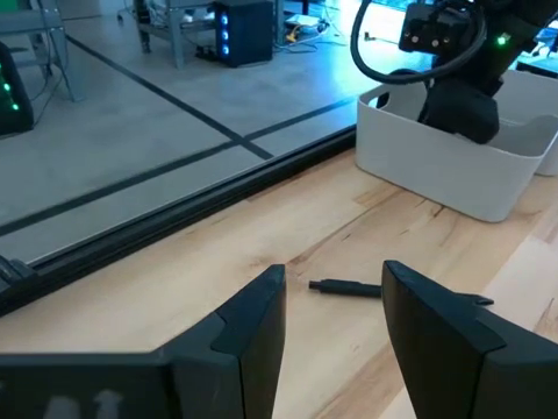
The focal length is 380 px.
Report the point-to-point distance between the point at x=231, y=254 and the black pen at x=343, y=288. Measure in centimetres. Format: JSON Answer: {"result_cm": 10.0}
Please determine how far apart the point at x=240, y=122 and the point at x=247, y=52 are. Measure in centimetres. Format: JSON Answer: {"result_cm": 114.9}
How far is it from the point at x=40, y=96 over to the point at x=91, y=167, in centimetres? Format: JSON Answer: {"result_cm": 109.2}
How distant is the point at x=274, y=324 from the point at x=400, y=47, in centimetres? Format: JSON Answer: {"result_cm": 34.3}
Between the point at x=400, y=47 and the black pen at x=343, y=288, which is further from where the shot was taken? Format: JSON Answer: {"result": "point at x=400, y=47"}
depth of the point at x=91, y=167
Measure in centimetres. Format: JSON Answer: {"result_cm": 194.6}
